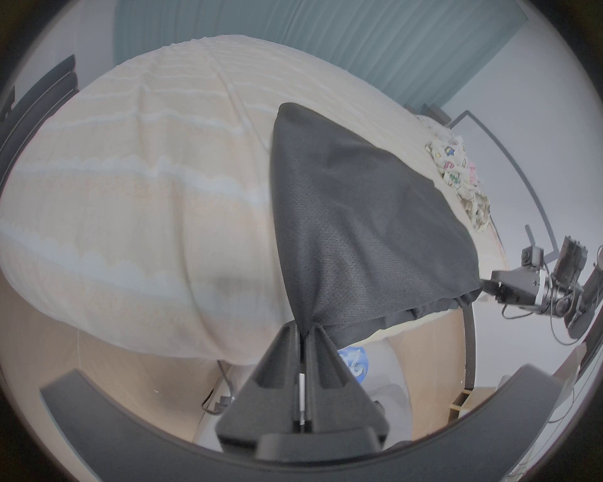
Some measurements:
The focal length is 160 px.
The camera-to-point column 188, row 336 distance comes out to 0.074 metres.
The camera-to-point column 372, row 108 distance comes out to 0.389 metres.
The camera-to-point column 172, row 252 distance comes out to 0.077 metres.
